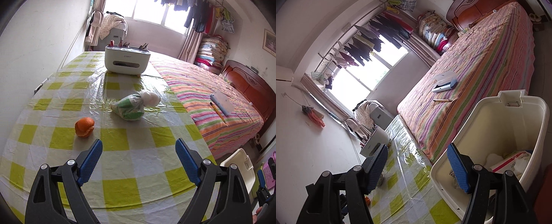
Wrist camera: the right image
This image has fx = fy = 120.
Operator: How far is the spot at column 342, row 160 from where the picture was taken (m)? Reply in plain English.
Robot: Somewhere near 1.00 m.
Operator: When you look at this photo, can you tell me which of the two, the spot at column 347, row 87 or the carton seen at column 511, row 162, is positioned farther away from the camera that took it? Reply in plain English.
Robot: That's the spot at column 347, row 87.
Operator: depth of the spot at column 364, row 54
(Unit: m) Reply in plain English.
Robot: It's about 2.10 m away.
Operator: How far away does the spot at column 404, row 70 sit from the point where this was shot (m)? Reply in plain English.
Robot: Approximately 2.83 m.
